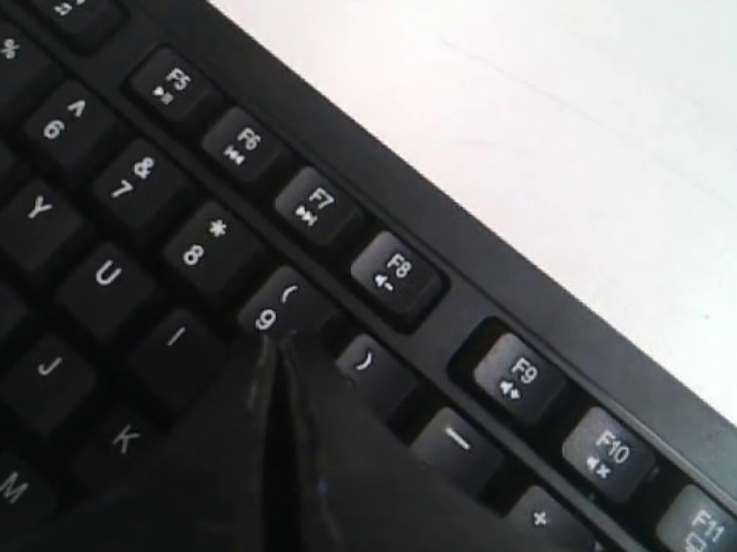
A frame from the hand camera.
Depth estimate for the keyboard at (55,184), please.
[A] 9 in [B] 6 in
B

In image terms, is the keyboard left of the end effector?
[A] No [B] Yes
B

